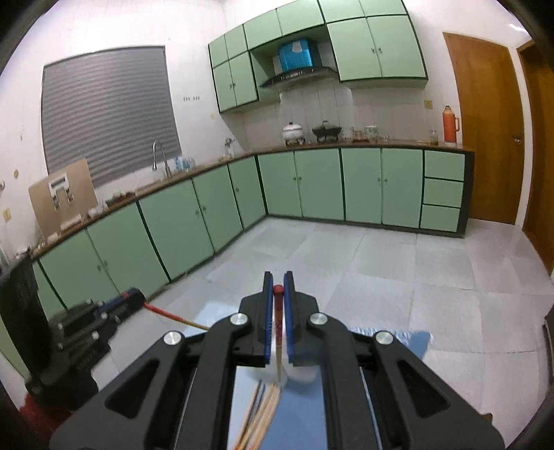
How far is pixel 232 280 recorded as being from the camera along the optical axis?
5.030 ft

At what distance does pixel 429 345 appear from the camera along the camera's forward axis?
71.9 cm

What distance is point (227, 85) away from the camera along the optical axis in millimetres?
2075

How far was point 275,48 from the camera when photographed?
173.7cm

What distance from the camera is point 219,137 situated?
241.5cm

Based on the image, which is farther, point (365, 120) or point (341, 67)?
point (365, 120)

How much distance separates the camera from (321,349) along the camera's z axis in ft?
0.216

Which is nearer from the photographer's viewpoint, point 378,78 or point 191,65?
point 378,78

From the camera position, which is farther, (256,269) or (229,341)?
(256,269)

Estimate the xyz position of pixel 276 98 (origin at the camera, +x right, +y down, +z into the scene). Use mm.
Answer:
(-15, -1531, 2205)

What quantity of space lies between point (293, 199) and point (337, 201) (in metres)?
0.483

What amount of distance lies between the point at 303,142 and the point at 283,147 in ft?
0.829

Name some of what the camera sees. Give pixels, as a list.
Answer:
- blue table mat (301, 412)

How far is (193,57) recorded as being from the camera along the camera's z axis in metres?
1.815

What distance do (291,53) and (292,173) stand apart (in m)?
1.338

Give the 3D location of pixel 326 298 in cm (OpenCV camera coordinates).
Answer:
(29.8, 44.0, 122.0)

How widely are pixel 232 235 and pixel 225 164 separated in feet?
2.234

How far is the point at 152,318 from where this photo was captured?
4.003 ft
